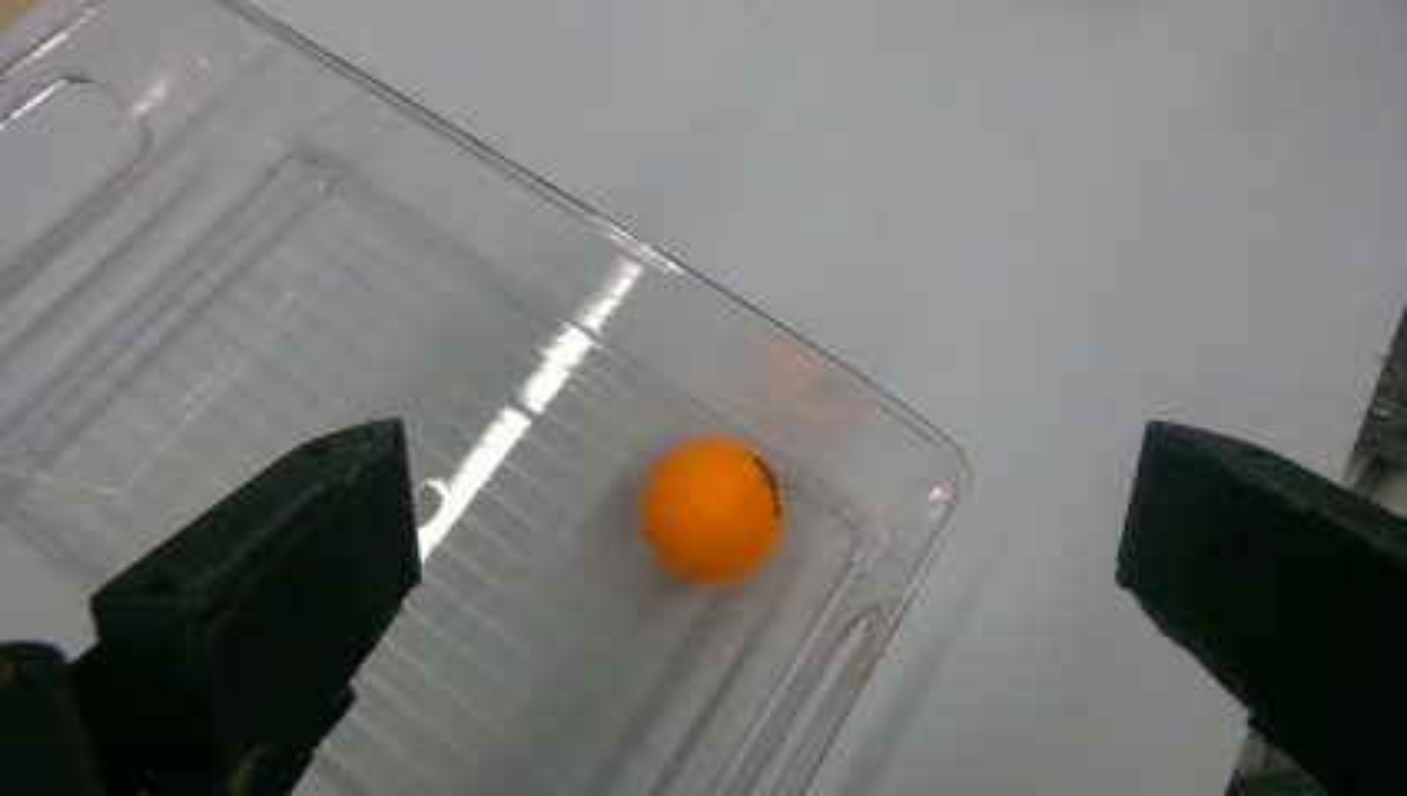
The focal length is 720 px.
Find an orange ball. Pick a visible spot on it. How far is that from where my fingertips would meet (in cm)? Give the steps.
Where the fingertips would meet: pixel (765, 446), depth ~ 11.4 cm
Orange ball: pixel (711, 502), depth ~ 18.9 cm
Forward = object depth - fingertip depth = 18.9 - 11.4 = 7.5 cm
Right of the fingertips ~ -0.8 cm
Down from the fingertips ~ 2.0 cm
Total distance = sqrt(forward**2 + right**2 + down**2) = sqrt(7.5**2 + (-0.8)**2 + 2.0**2) = 7.8 cm
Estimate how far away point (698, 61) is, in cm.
29.0
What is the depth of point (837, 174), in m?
0.27
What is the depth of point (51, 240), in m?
0.26
